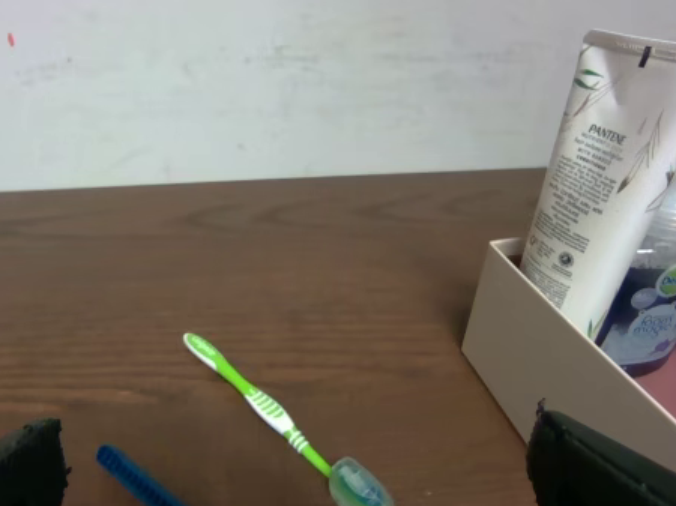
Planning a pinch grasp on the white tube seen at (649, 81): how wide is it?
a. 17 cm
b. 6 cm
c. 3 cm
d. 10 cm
b
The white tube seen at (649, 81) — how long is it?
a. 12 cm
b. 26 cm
a
